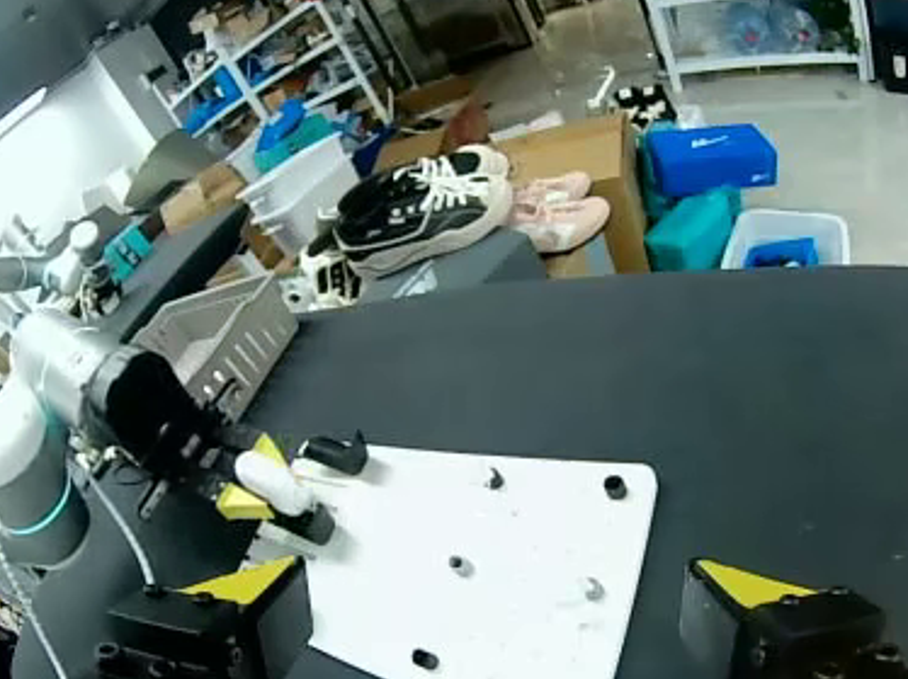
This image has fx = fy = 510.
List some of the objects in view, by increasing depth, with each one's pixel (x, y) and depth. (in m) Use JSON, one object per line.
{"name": "white plastic basket", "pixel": [222, 343], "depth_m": 0.492}
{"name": "black sneaker", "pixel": [443, 214], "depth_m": 0.771}
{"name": "black sneaker", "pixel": [377, 190], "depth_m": 0.826}
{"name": "pink sneaker", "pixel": [557, 226], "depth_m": 0.883}
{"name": "pink sneaker", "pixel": [571, 185], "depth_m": 0.974}
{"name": "teal box", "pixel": [695, 234], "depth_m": 1.125}
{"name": "cardboard box", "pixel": [600, 146], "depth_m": 1.139}
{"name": "blue box", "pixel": [685, 161], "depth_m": 1.142}
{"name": "white plastic bin", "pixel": [756, 226], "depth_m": 1.230}
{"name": "white plastic bin", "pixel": [287, 204], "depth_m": 1.653}
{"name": "cardboard box", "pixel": [217, 187], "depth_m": 2.076}

